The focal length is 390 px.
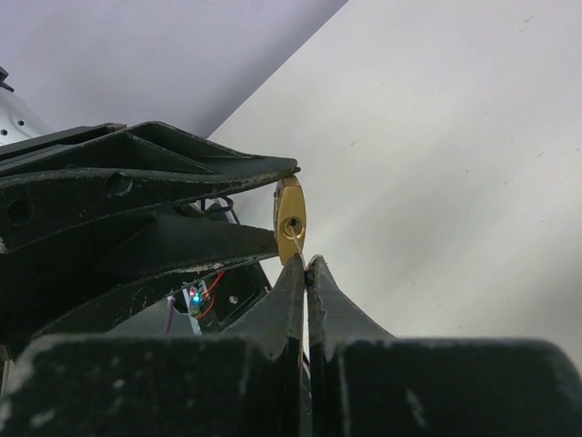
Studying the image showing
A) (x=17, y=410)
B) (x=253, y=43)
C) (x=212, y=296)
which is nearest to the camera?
(x=17, y=410)

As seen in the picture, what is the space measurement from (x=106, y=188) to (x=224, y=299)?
411mm

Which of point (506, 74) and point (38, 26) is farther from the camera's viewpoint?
point (38, 26)

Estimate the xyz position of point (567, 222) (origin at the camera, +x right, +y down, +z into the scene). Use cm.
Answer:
(25.4, 0.4, 34.5)

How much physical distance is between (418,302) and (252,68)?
1.832 feet

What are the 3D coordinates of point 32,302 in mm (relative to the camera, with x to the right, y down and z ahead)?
(-92, 30, 143)

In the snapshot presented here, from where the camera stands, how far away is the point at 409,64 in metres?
0.55

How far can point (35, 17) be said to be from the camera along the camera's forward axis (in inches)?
23.04

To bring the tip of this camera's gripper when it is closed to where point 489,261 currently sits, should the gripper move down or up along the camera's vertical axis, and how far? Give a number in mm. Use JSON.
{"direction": "down", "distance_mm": 25}

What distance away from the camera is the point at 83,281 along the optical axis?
0.16 m

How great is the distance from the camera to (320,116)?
0.61 meters

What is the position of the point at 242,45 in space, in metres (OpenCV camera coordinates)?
(-0.088, -0.315, 0.722)

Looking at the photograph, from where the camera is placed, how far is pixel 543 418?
29 millimetres

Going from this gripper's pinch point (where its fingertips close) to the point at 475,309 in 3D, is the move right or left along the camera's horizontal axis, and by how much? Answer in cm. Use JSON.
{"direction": "right", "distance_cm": 16.7}

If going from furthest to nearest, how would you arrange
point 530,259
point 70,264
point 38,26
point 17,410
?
point 38,26 > point 530,259 > point 70,264 > point 17,410

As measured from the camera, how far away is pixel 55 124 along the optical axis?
2.254ft

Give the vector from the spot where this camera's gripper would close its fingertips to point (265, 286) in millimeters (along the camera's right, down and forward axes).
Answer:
(-39, 72, 369)

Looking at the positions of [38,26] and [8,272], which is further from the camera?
[38,26]

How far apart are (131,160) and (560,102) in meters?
0.43

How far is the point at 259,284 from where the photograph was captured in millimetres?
521

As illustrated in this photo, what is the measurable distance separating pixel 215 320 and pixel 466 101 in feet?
1.39

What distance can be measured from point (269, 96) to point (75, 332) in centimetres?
61.8

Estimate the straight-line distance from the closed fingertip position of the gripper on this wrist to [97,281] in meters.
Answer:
0.08

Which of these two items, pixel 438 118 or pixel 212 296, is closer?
pixel 438 118

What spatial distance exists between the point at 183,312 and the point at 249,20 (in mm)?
509

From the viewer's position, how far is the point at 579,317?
0.31 m

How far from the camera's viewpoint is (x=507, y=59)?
456 mm
